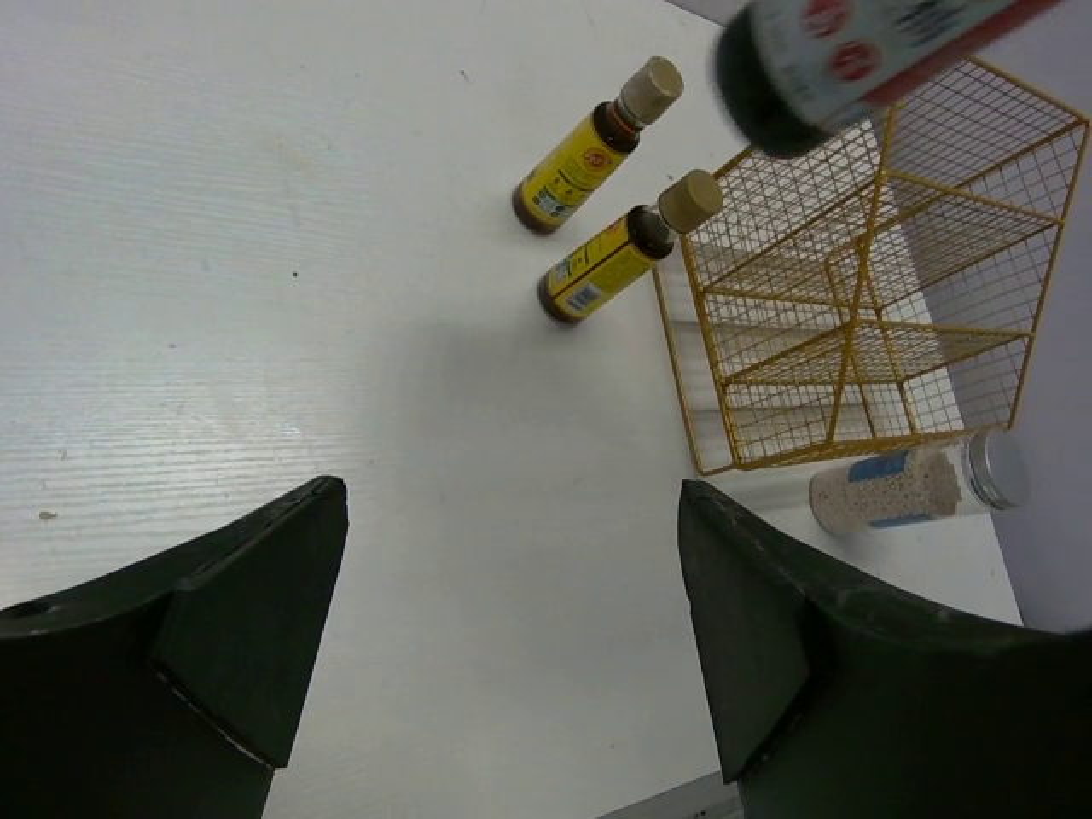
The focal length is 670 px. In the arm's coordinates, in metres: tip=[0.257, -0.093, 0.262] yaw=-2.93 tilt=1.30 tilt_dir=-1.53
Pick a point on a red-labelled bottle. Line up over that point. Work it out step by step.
Red-labelled bottle: at (806, 67)
Spot straight below the gripper: (275, 595)
Gap right in the image ≈ 0.105 m
Gap up in the image ≈ 0.167 m
Image right, in the arm's axes = (cos(yaw), sin(yaw)) = (cos(-2.93), sin(-2.93)) = (-0.978, -0.210)
Image up, in the arm's axes = (-sin(yaw), cos(yaw)) = (0.210, -0.978)
Move = gap right · image right + gap up · image up = 0.105 · (-0.978, -0.210) + 0.167 · (0.210, -0.978) = (-0.068, -0.185) m
Target = tip + move = (0.257, -0.093) + (-0.068, -0.185) = (0.189, -0.278) m
Length of the move = √((-0.068)² + (-0.185)²) = 0.197 m
Lined up before the move (within 0.02 m)? 0.197 ≥ 0.02, so no
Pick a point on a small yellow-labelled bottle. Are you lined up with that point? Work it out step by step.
Small yellow-labelled bottle: at (608, 263)
Spot straight below the gripper: (275, 595)
Gap right in the image ≈ 0.158 m
Gap up in the image ≈ 0.208 m
Image right, in the arm's axes = (cos(yaw), sin(yaw)) = (cos(-2.93), sin(-2.93)) = (-0.978, -0.210)
Image up, in the arm's axes = (-sin(yaw), cos(yaw)) = (0.210, -0.978)
Move = gap right · image right + gap up · image up = 0.158 · (-0.978, -0.210) + 0.208 · (0.210, -0.978) = (-0.111, -0.237) m
Target = tip + move = (0.257, -0.093) + (-0.111, -0.237) = (0.146, -0.330) m
Length of the move = √((-0.111)² + (-0.237)²) = 0.262 m
Lined up (within 0.02 m)? 0.262 ≥ 0.02, so no
